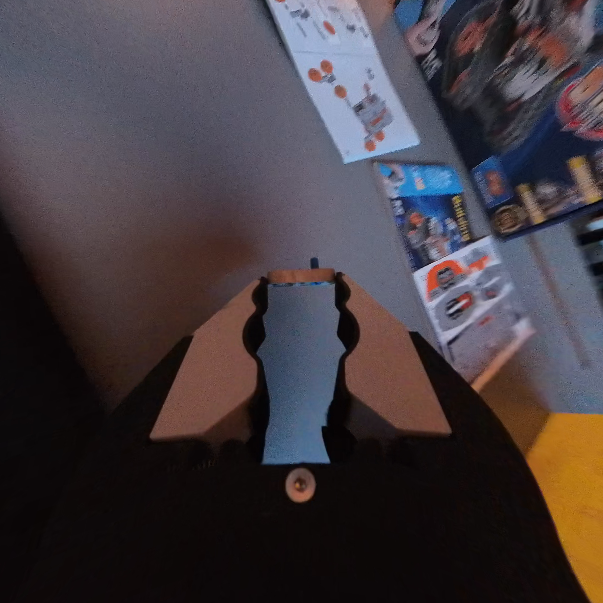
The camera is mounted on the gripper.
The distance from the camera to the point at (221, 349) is 3.4 inches.
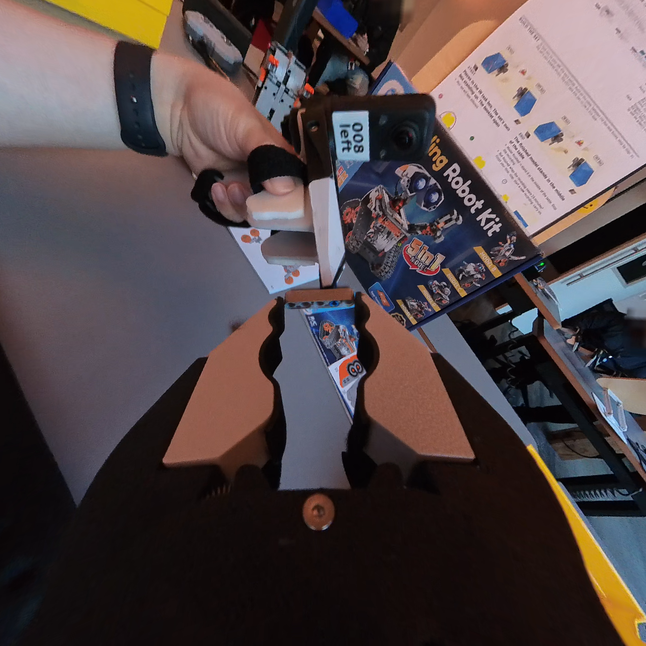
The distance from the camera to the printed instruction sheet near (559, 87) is 15.1 inches.
